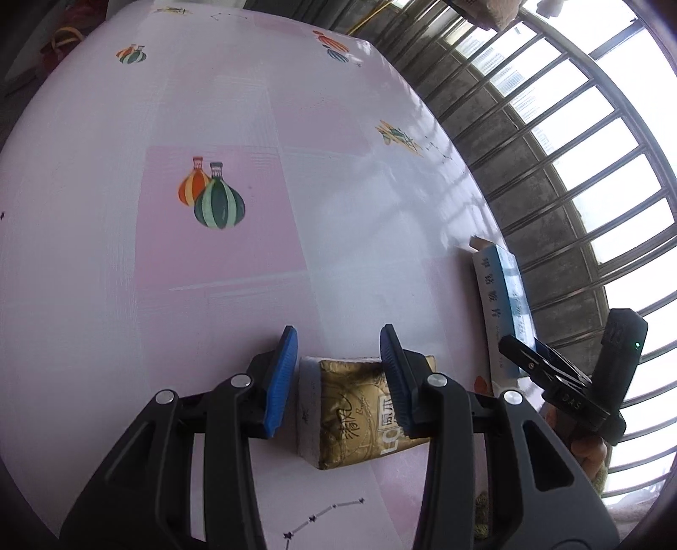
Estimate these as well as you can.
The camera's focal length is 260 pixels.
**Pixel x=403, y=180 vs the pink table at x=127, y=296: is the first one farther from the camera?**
Yes.

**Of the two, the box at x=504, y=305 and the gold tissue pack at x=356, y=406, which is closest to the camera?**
The gold tissue pack.

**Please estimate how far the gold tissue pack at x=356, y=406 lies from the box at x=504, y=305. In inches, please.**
7.1 inches.

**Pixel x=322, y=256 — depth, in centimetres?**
16.5 centimetres.

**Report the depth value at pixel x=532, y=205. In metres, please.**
0.728 metres.

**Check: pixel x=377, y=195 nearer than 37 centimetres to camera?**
Yes.

